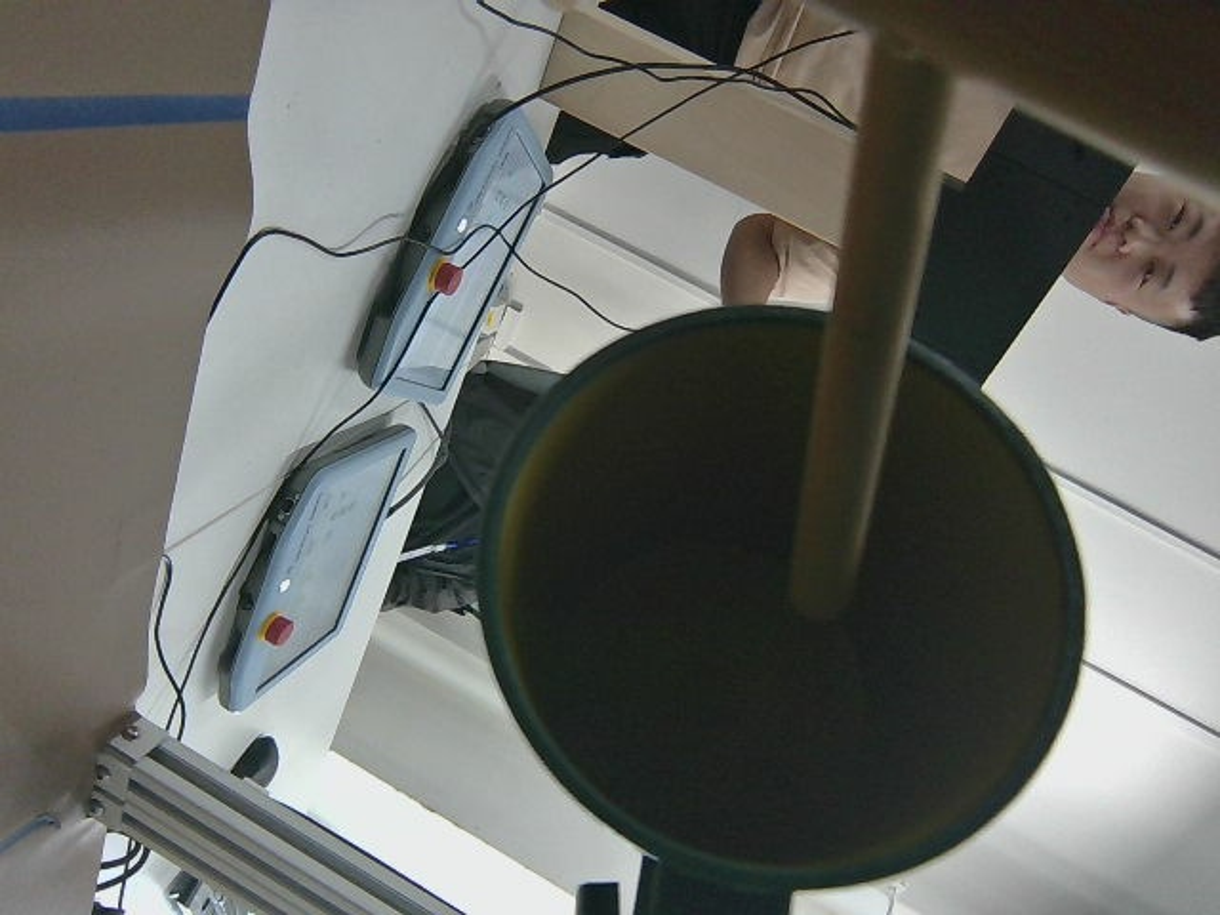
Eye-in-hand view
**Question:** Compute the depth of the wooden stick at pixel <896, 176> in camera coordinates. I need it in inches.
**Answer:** 3.5 inches

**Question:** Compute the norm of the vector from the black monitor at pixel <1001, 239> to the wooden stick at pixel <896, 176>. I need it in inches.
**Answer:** 33.5 inches

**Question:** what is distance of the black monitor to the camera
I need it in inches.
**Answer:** 33.3 inches

